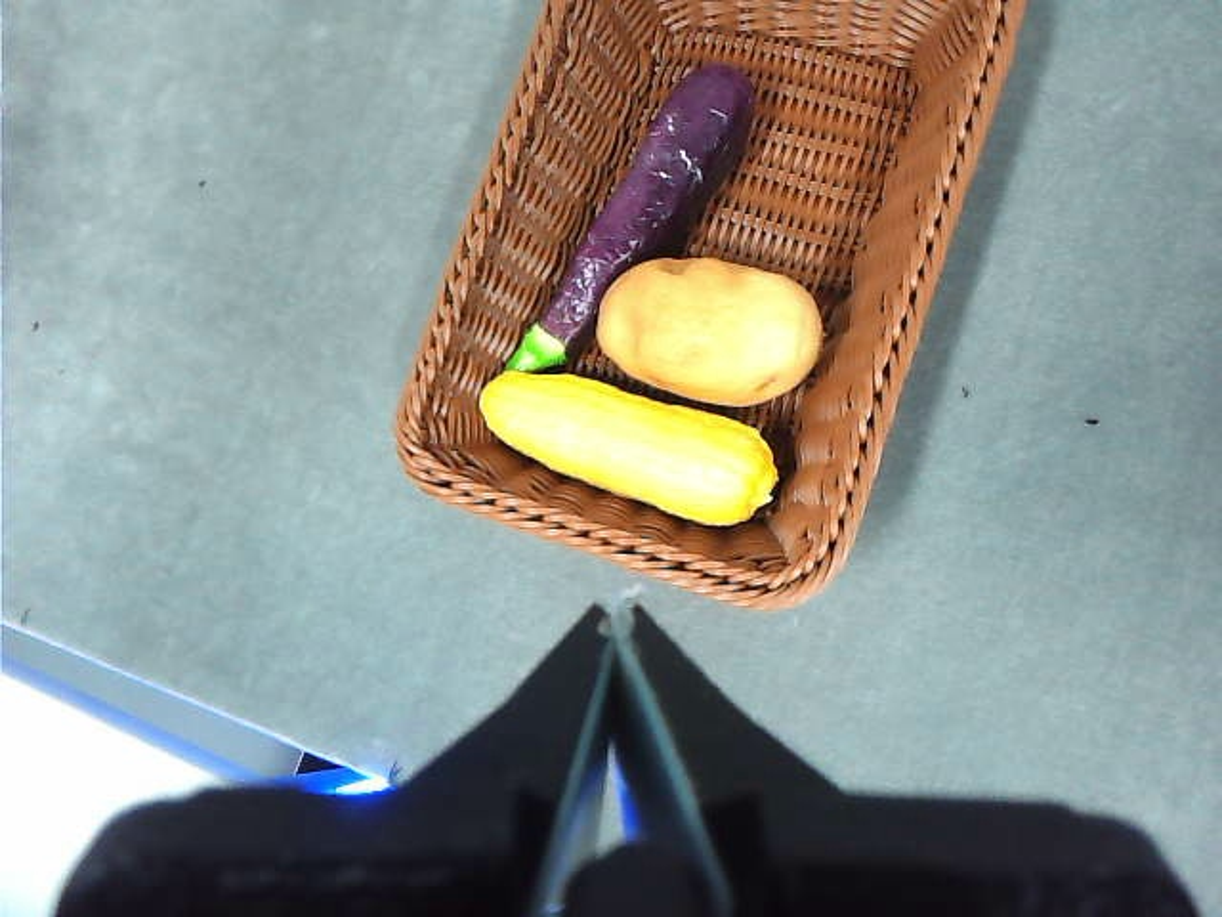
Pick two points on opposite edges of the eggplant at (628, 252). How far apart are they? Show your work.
Actual span ≈ 14.8 cm
Edge pixels: (561, 364), (737, 71)
Span in pixels = √((737 - 561)² + (364 - 71)²) = 342 px
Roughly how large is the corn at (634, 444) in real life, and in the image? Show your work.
Actual span ≈ 13.1 cm
Edge pixels: (481, 393), (769, 489)
Span in pixels = √((769 - 481)² + (489 - 393)²) = 304 px
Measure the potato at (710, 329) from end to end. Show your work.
Actual span ≈ 8.9 cm
Edge pixels: (603, 304), (816, 355)
Span in pixels = √((816 - 603)² + (355 - 304)²) = 219 px
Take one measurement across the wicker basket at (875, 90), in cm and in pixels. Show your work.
Actual span ≈ 19.2 cm
Edge pixels: (487, 172), (923, 317)
Span in pixels = √((923 - 487)² + (317 - 172)²) = 459 px
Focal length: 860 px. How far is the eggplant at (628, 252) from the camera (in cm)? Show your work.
Distance from the camera = focal length × actual span / span in pixels = 860 × 14.8 / 342 = 37.2 cm
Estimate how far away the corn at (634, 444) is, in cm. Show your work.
Distance from the camera = focal length × actual span / span in pixels = 860 × 13.1 / 304 = 37.1 cm
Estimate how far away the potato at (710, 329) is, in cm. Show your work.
Distance from the camera = focal length × actual span / span in pixels = 860 × 8.9 / 219 = 34.9 cm
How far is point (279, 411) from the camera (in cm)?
43.9
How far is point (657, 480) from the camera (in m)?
0.350
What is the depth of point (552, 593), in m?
0.405
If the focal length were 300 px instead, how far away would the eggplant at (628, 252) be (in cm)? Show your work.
Distance from the camera = focal length × actual span / span in pixels = 300 × 14.8 / 342 = 13.0 cm
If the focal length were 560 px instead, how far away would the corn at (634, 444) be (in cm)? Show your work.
Distance from the camera = focal length × actual span / span in pixels = 560 × 13.1 / 304 = 24.1 cm
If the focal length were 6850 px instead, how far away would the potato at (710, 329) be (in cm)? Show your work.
Distance from the camera = focal length × actual span / span in pixels = 6850 × 8.9 / 219 = 278.4 cm
